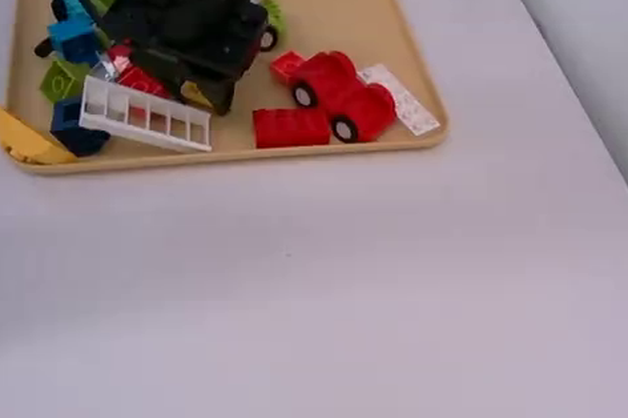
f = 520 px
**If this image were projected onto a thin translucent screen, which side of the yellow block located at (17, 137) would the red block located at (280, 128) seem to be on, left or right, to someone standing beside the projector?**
Right

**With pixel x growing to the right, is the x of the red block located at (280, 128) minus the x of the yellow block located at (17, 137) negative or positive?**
Positive

